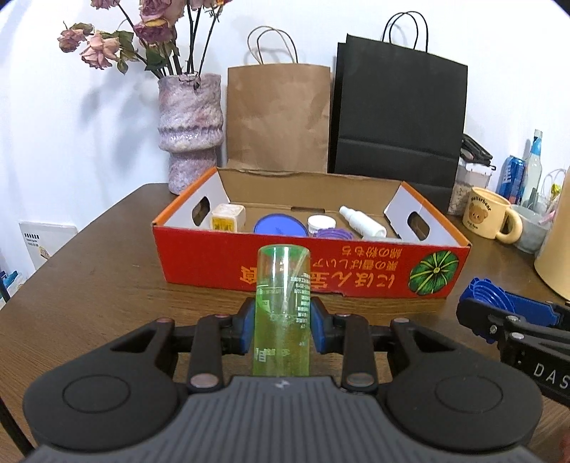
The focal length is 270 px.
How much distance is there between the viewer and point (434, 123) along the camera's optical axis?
1.326ft

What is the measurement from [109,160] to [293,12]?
0.58 m

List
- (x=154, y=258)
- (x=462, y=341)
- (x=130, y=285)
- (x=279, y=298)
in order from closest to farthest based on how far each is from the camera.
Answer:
(x=279, y=298) < (x=462, y=341) < (x=130, y=285) < (x=154, y=258)

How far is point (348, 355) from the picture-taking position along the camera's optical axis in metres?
0.07

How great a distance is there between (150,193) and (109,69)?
371mm

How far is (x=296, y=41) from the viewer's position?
17.44 inches

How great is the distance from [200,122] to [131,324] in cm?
36.3

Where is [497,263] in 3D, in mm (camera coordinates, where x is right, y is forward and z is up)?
(353, 334, -42)

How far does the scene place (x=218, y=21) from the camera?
1.375 ft

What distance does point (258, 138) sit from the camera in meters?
0.49

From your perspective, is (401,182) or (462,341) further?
(401,182)

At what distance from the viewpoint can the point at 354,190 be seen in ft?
1.44

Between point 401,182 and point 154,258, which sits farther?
point 401,182

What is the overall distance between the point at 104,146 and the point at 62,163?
0.20 metres

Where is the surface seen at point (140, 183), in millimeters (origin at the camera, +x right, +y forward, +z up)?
(-375, 616, 141)

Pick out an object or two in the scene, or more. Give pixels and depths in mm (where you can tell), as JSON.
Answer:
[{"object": "white cube jar", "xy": [228, 217], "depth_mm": 348}, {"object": "red box", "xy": [314, 263]}, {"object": "green tube", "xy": [283, 310], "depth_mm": 130}]

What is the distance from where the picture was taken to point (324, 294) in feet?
0.88

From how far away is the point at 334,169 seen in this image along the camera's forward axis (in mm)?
463
